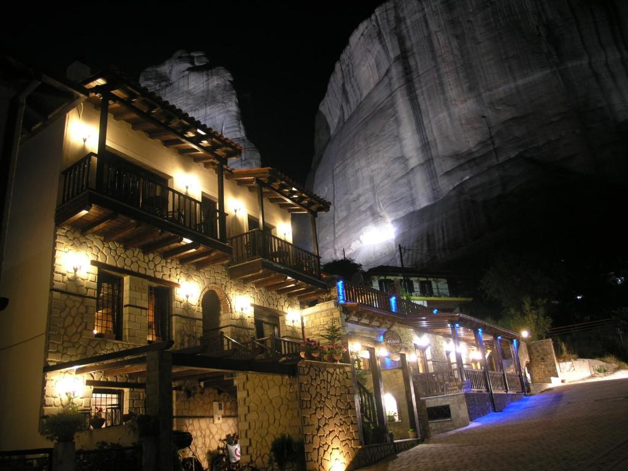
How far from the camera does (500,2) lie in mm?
61656

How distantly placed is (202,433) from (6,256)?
751 cm

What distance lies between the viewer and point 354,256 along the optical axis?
64.3 meters

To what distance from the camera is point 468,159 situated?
58.5 meters

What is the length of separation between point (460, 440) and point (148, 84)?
190 feet

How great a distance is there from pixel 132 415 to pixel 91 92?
8.89 meters

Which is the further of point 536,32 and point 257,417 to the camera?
point 536,32

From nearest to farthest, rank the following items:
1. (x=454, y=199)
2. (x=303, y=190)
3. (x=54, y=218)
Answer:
(x=54, y=218)
(x=303, y=190)
(x=454, y=199)

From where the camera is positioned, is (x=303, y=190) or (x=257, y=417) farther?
(x=303, y=190)

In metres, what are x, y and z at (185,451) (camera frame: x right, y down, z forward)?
(-3.58, 6.02, 13.79)

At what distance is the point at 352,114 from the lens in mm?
73750

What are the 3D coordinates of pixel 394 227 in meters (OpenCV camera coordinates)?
(9.89, -0.95, 61.16)

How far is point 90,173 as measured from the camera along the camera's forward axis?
13156 mm

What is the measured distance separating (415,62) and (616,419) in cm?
5734

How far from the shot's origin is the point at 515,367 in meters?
30.9

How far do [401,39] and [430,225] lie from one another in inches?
1099

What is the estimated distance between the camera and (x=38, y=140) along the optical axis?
577 inches

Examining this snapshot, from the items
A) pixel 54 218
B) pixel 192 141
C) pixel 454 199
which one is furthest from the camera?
pixel 454 199

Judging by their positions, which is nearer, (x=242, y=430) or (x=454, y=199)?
(x=242, y=430)

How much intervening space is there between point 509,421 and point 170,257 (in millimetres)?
13844

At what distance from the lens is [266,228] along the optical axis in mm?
21391

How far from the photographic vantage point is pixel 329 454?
14.0m

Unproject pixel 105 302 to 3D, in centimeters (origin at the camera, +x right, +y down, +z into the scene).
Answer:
(-565, 182, 1344)
